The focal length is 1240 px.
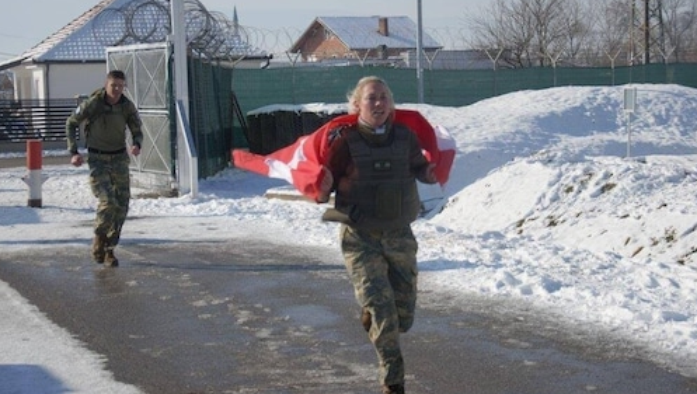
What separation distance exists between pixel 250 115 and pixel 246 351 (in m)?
19.2

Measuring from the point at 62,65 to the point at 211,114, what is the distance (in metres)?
25.9

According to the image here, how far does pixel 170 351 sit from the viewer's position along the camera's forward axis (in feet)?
27.6

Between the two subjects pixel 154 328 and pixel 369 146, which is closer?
pixel 369 146

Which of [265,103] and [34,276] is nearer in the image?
[34,276]

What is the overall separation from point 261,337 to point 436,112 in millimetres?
20573

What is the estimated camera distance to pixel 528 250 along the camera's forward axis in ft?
40.0

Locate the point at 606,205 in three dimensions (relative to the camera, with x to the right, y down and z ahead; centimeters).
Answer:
(281, 9, 1342)

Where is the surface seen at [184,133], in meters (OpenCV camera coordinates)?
(-2.58, -0.99, 19.49)

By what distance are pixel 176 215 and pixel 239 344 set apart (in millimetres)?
9164

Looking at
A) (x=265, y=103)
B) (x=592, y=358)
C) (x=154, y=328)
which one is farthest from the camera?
(x=265, y=103)

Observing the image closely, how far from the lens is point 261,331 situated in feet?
29.6

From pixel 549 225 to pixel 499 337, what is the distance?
17.4 feet

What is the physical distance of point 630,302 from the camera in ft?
30.8

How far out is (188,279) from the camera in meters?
11.6

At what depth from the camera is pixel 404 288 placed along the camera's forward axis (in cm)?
675

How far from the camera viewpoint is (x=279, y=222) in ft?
52.9

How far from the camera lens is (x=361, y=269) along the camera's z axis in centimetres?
661

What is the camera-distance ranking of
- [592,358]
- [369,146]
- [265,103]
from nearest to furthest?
[369,146]
[592,358]
[265,103]

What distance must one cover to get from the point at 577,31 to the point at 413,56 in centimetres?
2326

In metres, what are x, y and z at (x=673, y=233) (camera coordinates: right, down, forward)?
(3.09, 0.35, 11.70)

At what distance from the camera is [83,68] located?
4834 centimetres

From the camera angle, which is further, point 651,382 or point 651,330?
point 651,330
